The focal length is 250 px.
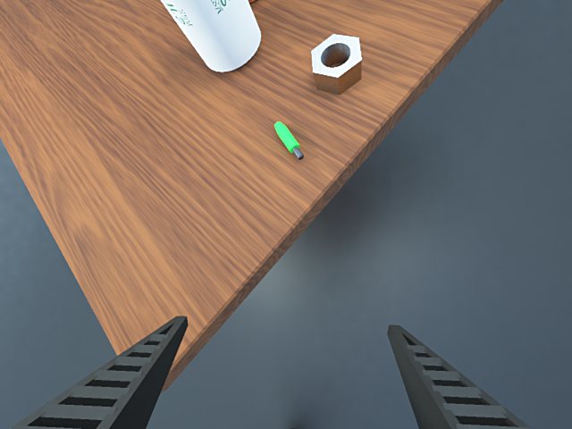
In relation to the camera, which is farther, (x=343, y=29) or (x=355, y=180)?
(x=355, y=180)

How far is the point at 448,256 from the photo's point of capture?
868 millimetres

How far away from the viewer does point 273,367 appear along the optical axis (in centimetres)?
94.0

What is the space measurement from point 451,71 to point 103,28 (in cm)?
122.3

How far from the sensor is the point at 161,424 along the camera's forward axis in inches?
39.72

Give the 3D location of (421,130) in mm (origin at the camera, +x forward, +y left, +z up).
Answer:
(1006, -555, 342)

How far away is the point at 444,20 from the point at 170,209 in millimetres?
289

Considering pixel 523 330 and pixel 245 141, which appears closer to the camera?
pixel 245 141

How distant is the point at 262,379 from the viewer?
94.2 cm

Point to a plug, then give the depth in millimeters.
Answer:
[289,139], 205 millimeters

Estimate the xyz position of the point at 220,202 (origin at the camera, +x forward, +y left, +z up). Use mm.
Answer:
(220, 59, 11)

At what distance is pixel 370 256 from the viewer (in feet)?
3.088

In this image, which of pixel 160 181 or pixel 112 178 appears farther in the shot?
pixel 112 178

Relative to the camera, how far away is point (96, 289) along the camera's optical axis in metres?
0.236

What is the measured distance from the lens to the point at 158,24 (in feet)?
1.032

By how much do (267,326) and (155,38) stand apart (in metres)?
0.957

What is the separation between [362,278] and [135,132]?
2.841ft

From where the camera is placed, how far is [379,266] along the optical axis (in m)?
0.924

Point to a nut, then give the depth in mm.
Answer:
(334, 55), 214 mm
